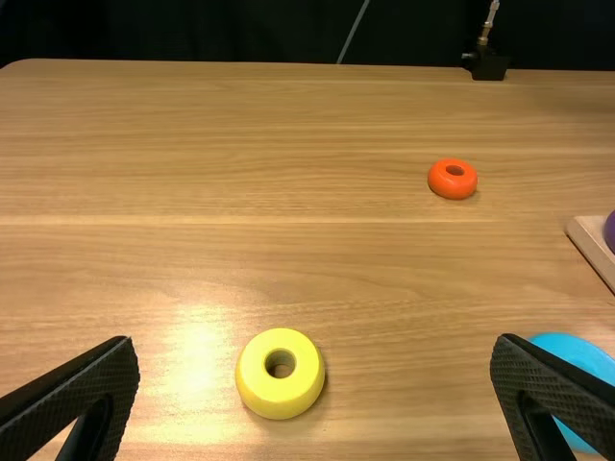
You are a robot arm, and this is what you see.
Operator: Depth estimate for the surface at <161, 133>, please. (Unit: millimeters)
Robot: 405 mm from the camera.
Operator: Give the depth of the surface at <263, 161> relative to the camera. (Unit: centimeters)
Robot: That's 37.2 cm.
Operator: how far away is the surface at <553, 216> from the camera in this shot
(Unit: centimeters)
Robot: 32.6 cm.
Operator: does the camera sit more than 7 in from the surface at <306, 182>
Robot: Yes
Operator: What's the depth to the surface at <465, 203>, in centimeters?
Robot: Around 33.5 cm.
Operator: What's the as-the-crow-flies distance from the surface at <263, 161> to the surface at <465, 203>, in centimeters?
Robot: Just about 19.3 cm.
